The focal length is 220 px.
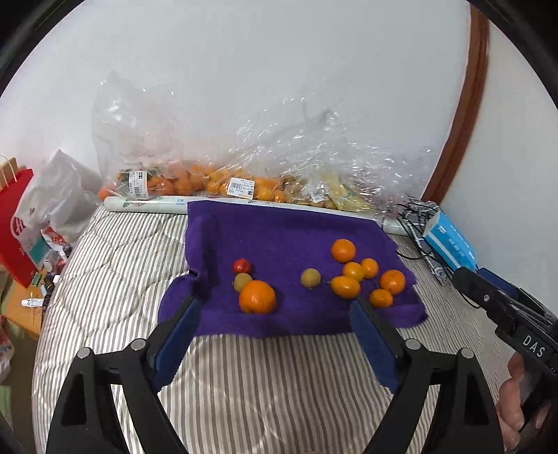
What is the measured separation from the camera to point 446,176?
536mm

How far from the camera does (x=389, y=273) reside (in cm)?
30.0

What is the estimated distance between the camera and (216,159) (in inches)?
15.88

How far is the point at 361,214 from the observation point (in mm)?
415

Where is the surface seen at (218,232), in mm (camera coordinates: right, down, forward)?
(-90, -16, 334)

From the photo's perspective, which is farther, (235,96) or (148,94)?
(235,96)

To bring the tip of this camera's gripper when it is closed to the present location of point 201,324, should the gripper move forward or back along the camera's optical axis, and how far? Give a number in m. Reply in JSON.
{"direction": "forward", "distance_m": 0.080}

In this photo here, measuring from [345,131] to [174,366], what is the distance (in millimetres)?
536

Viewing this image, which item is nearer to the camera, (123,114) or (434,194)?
(123,114)

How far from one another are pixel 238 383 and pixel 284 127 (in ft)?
1.436

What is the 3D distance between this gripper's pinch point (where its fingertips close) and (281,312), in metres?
0.143

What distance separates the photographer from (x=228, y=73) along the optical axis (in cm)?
33.2

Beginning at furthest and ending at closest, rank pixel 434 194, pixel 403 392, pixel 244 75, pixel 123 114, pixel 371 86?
pixel 434 194
pixel 371 86
pixel 244 75
pixel 123 114
pixel 403 392

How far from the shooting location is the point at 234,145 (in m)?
0.396

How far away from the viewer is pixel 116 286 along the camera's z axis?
9.38 inches

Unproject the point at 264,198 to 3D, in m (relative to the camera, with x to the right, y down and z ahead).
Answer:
(-0.021, -0.086, 0.417)

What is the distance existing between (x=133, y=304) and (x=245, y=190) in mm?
293

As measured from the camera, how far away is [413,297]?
0.905 ft

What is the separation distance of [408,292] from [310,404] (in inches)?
8.81

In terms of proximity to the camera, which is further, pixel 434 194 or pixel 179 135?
pixel 434 194

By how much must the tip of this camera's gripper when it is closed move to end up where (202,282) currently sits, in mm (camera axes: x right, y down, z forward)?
(-87, 14, 115)

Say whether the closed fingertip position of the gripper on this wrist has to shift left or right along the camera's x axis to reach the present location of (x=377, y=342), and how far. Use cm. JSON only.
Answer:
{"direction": "right", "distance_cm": 4.4}

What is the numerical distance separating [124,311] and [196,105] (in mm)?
409

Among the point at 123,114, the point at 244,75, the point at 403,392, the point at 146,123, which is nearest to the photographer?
the point at 403,392

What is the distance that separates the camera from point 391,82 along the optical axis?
365 millimetres

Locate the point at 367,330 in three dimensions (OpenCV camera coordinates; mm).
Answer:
(43, 41, 88)

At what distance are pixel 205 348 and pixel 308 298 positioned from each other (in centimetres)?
15.1
